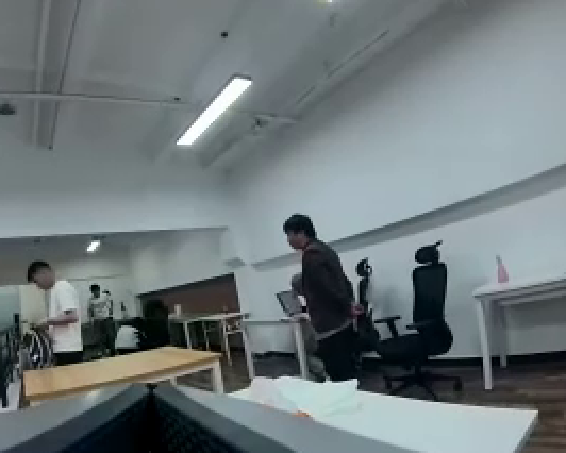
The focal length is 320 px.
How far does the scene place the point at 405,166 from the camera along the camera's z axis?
9.789ft

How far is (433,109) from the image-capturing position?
108.47 inches

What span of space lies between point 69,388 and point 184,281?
446.2 cm

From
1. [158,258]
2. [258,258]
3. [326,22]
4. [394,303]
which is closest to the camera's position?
[326,22]

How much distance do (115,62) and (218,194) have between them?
7.891 ft

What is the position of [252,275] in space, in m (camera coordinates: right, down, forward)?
(-0.414, 0.690, 4.570)

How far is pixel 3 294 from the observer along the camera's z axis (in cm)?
420.0

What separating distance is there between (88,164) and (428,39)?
376.1 cm

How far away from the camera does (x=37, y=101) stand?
2290 mm

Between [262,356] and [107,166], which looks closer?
[107,166]

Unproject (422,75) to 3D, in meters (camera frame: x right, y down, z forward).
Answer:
(1.262, -1.263, 2.762)

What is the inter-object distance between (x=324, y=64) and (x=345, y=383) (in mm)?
3019

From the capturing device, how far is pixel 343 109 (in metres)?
3.349

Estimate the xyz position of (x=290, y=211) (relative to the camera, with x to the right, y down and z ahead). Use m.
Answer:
(0.092, -0.177, 3.963)

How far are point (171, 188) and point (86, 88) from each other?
176.2 cm

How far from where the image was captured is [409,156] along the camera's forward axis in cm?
294.6

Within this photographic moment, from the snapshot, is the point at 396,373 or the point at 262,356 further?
the point at 262,356

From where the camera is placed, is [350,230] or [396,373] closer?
[396,373]

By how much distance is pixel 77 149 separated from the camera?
10.736 feet

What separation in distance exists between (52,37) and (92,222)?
80.59 inches

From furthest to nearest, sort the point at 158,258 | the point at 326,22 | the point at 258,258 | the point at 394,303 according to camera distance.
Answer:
the point at 158,258 > the point at 258,258 > the point at 394,303 > the point at 326,22

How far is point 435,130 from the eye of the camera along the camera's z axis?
2770 millimetres

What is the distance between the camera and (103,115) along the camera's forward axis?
2.996 metres
